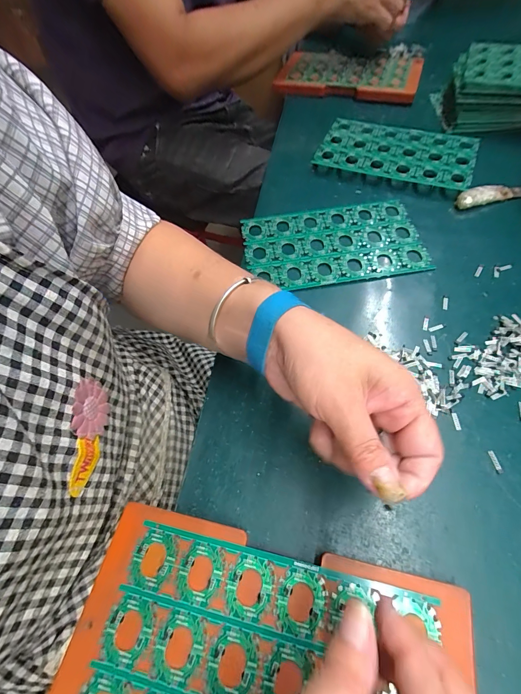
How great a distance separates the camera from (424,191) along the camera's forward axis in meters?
0.43

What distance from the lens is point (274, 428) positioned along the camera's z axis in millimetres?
274

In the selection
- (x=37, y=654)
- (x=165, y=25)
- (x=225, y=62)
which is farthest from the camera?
(x=225, y=62)

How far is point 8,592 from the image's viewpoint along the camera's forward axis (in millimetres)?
163

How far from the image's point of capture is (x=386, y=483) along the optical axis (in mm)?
153

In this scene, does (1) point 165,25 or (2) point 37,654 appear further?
(1) point 165,25

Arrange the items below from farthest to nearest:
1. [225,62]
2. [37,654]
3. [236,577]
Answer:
[225,62] > [37,654] > [236,577]

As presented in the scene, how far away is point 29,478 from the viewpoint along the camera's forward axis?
0.16 meters

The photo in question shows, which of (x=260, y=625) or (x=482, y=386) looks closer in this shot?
(x=260, y=625)

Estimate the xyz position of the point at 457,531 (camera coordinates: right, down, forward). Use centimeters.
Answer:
(14.4, 13.5, 21.8)

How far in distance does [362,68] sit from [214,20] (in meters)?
0.31

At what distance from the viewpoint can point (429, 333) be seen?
1.017 ft

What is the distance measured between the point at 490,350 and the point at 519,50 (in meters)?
0.54

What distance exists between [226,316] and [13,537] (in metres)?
0.17

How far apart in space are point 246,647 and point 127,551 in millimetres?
99

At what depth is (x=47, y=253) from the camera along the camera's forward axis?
0.19 m

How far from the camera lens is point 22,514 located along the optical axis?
6.36 inches

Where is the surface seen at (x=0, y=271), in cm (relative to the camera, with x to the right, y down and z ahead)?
(-13.1, -3.7, 17.0)

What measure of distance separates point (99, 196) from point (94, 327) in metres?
0.10

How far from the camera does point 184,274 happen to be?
0.27 meters

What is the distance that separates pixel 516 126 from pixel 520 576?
2.096ft

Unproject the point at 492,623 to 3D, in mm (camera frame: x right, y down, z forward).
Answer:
(149, 178, 189)

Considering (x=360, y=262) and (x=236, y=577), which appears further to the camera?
(x=360, y=262)
